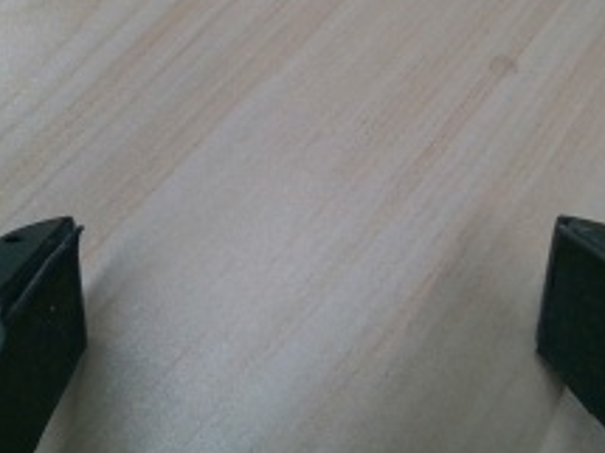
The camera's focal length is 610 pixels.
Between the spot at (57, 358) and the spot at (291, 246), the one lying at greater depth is the spot at (291, 246).
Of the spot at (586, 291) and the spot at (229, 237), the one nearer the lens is the spot at (586, 291).
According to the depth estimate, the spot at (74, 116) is 123 mm from the camera.
